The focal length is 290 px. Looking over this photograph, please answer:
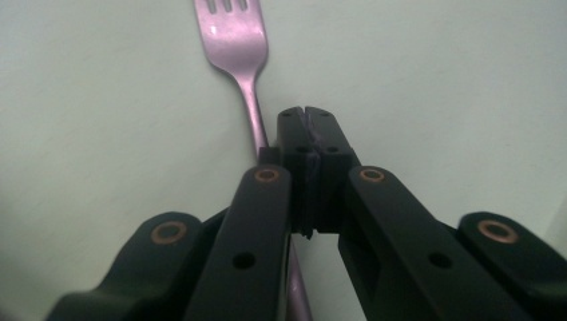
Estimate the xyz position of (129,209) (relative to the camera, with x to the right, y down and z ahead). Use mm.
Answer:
(-54, 17, 101)

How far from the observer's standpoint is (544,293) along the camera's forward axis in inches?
1.90

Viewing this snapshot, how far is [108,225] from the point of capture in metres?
0.099

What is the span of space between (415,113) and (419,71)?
0.059 feet

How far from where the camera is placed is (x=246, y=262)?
0.183 feet

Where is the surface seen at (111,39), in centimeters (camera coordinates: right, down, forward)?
(-6.0, -4.3, 10.1)

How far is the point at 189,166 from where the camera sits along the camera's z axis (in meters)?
0.105

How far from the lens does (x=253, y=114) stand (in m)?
0.108

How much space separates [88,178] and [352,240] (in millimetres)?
89

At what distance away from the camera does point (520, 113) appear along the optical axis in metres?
0.133

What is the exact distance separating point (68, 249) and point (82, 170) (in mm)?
27

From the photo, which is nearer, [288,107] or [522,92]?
[288,107]

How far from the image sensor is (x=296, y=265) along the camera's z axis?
0.357 feet

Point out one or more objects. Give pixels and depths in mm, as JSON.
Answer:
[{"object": "fork", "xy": [248, 80], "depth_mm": 108}]

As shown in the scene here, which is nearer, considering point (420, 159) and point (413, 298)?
point (413, 298)

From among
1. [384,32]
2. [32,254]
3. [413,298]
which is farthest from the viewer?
[384,32]

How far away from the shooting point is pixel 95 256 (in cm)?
9.8

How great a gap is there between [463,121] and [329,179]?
82 mm
